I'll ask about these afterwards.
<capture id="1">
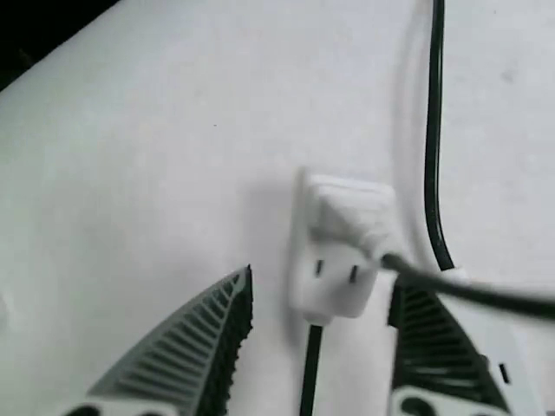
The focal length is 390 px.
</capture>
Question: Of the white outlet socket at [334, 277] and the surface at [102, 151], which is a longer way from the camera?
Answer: surface at [102, 151]

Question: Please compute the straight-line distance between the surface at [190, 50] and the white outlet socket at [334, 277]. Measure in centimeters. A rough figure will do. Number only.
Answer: 14

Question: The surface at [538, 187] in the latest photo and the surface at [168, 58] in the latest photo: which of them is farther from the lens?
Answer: surface at [168, 58] in the latest photo

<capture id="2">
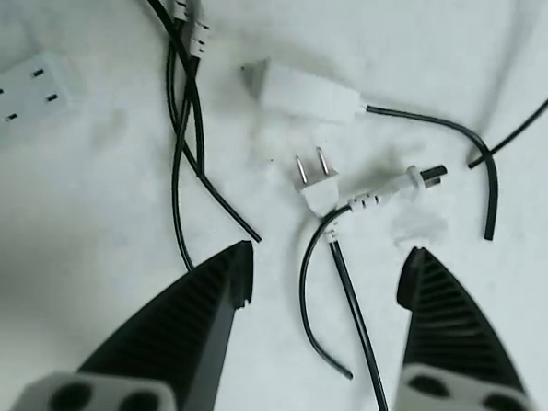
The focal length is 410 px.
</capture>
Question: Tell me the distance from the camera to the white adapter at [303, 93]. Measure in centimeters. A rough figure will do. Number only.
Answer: 19

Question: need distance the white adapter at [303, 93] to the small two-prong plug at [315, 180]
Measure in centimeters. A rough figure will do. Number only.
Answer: 5

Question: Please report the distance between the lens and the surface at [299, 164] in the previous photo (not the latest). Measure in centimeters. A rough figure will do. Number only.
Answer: 18

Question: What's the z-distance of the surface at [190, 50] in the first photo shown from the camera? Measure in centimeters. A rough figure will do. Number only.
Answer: 20

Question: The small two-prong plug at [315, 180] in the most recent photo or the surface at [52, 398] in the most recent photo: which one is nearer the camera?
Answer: surface at [52, 398] in the most recent photo

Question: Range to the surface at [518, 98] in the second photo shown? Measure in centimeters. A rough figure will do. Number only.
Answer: 23

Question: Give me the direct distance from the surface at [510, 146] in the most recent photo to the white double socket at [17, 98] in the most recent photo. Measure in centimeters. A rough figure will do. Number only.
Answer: 26

